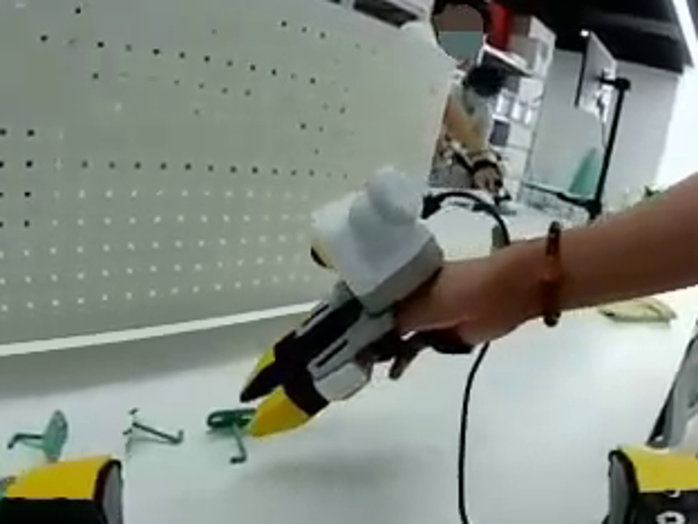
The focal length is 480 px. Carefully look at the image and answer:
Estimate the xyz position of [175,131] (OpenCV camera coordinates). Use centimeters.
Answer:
(-16.0, -11.9, 40.4)

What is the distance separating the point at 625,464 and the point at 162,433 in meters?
0.325

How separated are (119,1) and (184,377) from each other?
1.115 ft

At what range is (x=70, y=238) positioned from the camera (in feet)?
1.220

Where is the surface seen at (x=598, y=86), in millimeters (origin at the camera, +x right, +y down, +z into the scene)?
(1219, -847, 1966)

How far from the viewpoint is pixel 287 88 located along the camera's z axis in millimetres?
468

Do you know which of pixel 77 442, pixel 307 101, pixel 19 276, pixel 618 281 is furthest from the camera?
pixel 307 101

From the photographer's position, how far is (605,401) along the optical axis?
50.6cm

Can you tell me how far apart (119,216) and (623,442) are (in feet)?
1.840

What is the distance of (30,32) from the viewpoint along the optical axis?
0.278m

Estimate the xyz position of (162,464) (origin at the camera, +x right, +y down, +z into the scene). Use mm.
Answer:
(-136, 149, 305)

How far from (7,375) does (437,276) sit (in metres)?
0.374

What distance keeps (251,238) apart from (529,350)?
1.321 ft

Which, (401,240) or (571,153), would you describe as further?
(571,153)

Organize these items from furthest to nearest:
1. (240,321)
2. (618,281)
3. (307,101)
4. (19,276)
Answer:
(240,321) → (307,101) → (19,276) → (618,281)

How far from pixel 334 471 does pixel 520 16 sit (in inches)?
210.64

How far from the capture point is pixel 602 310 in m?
0.844

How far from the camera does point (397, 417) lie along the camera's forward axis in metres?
0.427

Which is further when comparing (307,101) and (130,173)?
(307,101)

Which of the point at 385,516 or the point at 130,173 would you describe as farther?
the point at 130,173

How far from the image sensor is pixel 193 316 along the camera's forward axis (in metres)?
0.498

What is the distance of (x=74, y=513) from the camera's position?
7.6cm

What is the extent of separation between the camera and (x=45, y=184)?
0.338 metres
